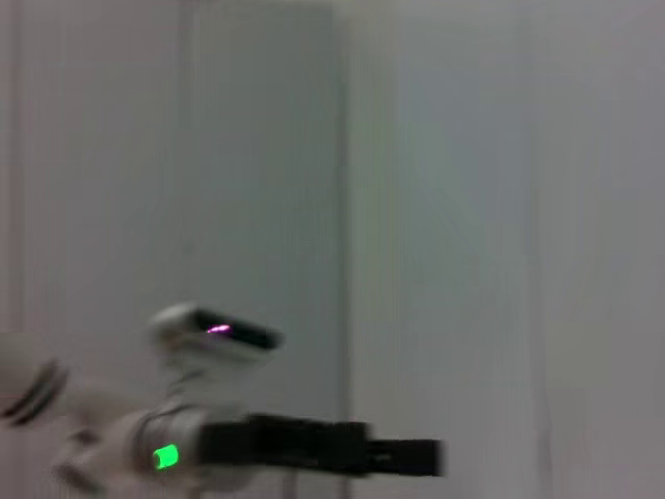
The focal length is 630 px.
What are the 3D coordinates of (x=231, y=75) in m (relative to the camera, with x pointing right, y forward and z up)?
(-0.259, 1.513, 0.424)

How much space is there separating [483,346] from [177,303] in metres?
0.888

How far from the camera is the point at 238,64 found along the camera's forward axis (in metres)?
1.515

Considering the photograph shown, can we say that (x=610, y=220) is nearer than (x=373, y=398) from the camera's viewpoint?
Yes

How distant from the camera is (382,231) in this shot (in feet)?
4.200

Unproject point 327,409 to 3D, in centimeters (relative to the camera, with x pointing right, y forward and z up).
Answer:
(-2.9, 156.1, -38.8)

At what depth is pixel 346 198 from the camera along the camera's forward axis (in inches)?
59.86

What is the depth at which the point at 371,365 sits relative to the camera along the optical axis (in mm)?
1356

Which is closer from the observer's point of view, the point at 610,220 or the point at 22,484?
the point at 610,220

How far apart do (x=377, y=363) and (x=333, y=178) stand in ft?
1.579

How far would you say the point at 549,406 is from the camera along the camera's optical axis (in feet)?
2.337

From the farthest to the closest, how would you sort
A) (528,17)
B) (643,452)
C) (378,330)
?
(378,330) > (528,17) > (643,452)

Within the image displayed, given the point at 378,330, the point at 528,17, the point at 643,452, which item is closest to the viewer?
the point at 643,452

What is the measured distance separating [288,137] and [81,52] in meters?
0.510

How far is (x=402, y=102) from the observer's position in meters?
1.056

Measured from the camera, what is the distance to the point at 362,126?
55.24 inches

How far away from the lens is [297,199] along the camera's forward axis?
5.040 ft

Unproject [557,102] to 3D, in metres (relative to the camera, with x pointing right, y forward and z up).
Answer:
(0.235, 0.685, 0.162)

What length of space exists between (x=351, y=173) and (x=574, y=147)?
844 mm

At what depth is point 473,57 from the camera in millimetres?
848

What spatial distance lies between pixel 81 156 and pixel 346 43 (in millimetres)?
675

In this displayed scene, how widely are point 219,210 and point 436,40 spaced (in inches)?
29.55
